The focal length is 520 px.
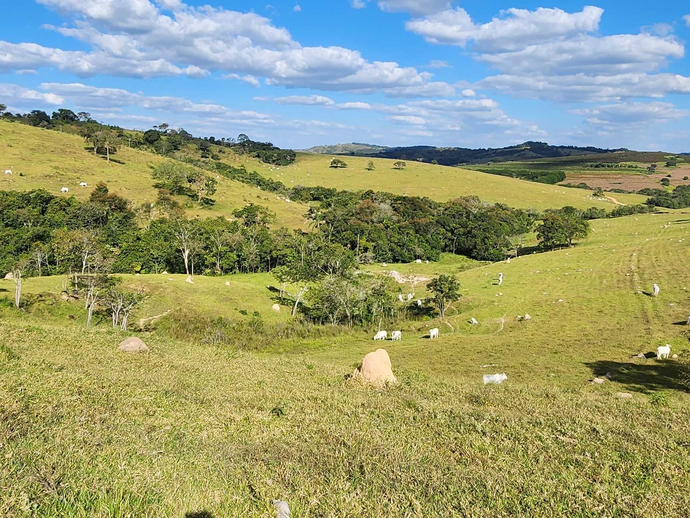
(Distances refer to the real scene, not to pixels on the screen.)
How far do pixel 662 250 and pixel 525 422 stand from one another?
258 feet

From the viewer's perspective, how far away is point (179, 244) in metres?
78.8

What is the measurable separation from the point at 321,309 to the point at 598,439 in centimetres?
4764

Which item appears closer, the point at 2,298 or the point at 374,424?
the point at 374,424

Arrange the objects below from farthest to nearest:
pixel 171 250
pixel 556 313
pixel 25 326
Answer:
1. pixel 171 250
2. pixel 556 313
3. pixel 25 326

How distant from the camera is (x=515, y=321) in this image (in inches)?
2069

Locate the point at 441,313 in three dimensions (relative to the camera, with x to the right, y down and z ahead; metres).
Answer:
(10.72, 6.06, 58.06)

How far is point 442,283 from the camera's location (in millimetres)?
57840

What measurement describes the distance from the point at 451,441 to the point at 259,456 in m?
4.73

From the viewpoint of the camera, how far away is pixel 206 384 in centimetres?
1821

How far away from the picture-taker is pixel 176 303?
177 ft

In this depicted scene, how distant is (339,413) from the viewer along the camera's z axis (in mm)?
15256

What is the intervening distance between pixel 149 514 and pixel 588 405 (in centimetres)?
1492

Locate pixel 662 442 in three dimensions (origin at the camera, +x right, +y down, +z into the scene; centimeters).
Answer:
(783, 453, 1295)

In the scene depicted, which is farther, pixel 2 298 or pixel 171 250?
pixel 171 250

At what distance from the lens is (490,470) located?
11.0 m

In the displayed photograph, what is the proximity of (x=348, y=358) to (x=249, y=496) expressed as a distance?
3023cm

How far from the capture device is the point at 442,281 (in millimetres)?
57902

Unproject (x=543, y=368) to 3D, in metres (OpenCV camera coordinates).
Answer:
(12.75, 7.01, 33.66)

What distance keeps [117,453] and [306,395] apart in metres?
7.85

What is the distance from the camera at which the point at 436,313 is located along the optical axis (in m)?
60.6

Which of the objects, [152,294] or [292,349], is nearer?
[292,349]

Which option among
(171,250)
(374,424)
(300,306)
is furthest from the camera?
(171,250)
